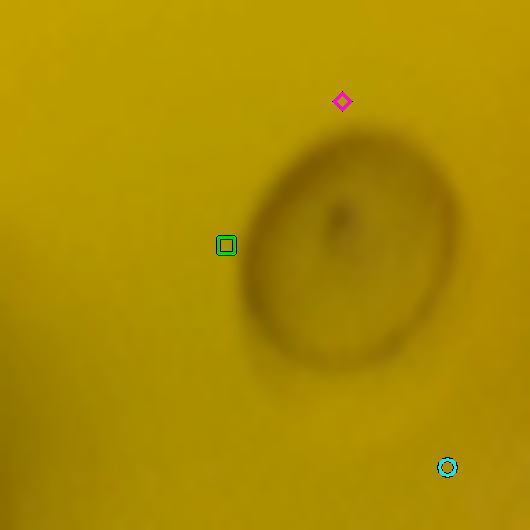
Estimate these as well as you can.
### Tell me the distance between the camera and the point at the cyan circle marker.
About 80 mm.

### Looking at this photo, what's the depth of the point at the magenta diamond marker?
About 68 mm.

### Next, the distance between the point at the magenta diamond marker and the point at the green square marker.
About 10 mm.

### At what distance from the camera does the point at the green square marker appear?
About 71 mm.

